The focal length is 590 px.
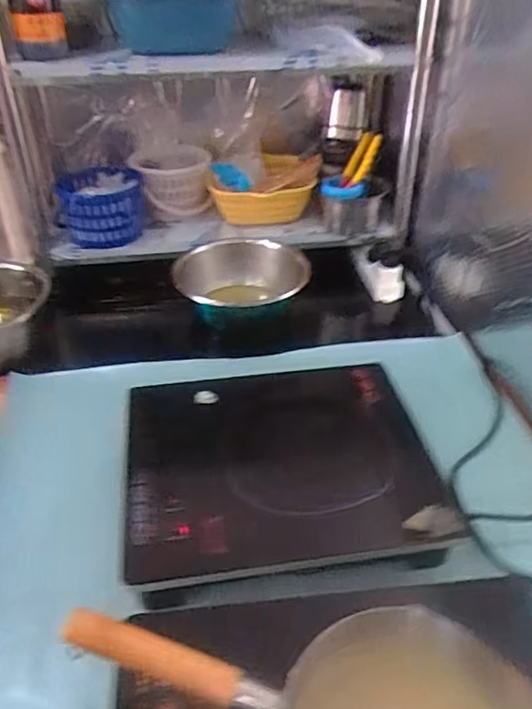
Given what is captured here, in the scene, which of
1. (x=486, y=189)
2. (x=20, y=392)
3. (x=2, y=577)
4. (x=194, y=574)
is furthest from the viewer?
(x=486, y=189)

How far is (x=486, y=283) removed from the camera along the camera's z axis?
1132 millimetres

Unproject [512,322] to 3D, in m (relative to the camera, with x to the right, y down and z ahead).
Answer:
(0.454, -0.060, 1.089)

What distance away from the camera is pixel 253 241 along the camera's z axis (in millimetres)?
1227

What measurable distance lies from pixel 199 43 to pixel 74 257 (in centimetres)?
49.1

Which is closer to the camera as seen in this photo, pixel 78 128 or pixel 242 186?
pixel 242 186

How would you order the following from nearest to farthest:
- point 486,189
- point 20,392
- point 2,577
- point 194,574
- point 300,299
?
point 194,574 → point 2,577 → point 20,392 → point 486,189 → point 300,299

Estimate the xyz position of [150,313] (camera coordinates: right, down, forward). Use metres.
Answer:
(-0.247, -0.088, 1.252)

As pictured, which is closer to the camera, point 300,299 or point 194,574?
point 194,574

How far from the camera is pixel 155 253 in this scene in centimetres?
122.9

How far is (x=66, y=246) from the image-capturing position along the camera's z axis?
1217mm

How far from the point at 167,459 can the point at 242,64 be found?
0.698 meters

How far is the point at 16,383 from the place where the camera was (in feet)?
3.334

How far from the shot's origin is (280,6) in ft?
3.318

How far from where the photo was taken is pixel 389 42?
3.519 ft

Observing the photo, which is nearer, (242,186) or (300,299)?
(242,186)

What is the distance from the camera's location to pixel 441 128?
1.123m

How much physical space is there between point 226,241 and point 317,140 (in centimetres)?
33.4

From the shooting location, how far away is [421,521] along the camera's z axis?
68.1cm

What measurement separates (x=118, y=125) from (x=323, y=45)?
56.0 cm

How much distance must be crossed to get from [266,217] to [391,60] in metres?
0.388

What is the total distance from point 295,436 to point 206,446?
12.0cm

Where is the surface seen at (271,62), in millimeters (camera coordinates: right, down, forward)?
(9, -511, 1015)
